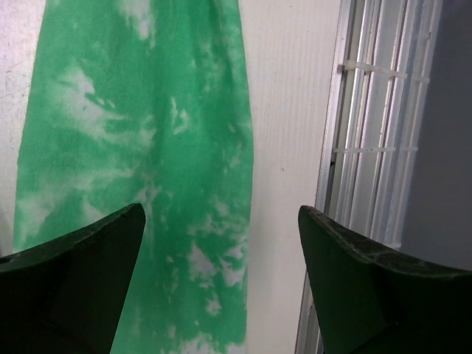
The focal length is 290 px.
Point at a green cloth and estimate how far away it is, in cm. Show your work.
Pixel: (138, 117)
Edges: (18, 171), (251, 179)
Size in pixels = sqrt((251 - 18)**2 + (179 - 171)**2) = 233 px
Real size ~ 13.7 cm
Depth = focal length * real size / size in pixels = 290 * 13.7 / 233 = 17.1 cm
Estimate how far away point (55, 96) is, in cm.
15.4
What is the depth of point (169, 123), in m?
0.19
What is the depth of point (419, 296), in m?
0.05
